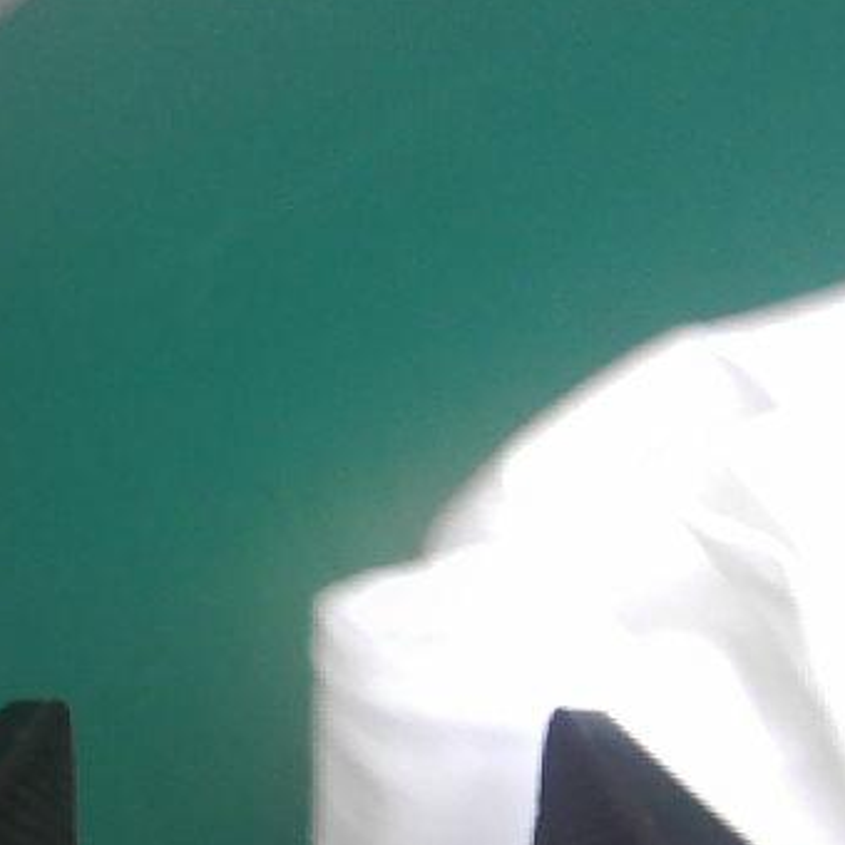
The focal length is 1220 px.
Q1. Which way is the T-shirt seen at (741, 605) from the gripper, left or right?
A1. Right

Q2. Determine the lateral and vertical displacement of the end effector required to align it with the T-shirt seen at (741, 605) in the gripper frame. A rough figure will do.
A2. Right 0.08 metres, then down 0.03 metres

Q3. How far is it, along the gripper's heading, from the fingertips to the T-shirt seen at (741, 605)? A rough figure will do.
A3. Around 0.10 metres

